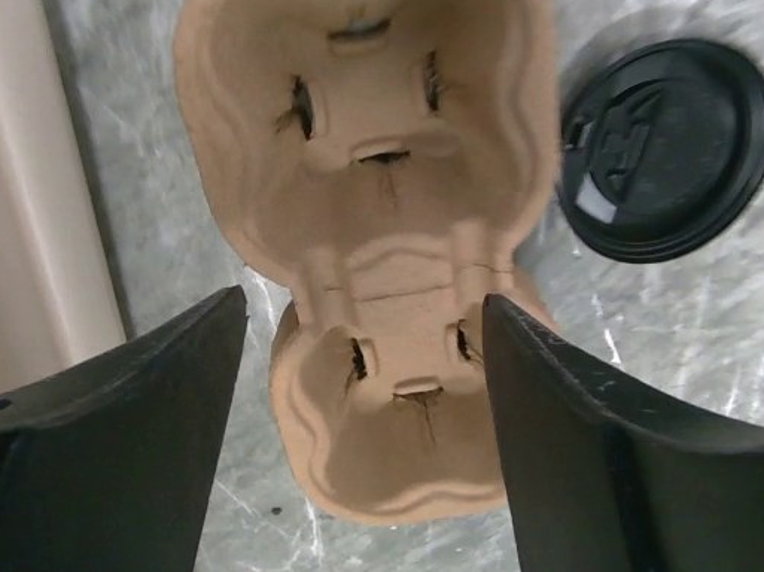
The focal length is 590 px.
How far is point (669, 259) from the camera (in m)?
0.247
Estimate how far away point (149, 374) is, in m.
0.089
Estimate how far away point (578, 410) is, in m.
0.075
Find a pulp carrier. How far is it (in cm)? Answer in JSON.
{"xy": [365, 169], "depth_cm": 20.8}
